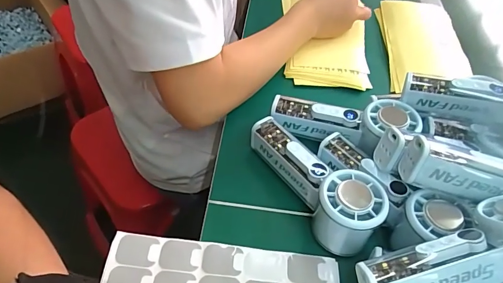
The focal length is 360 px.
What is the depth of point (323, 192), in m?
0.318
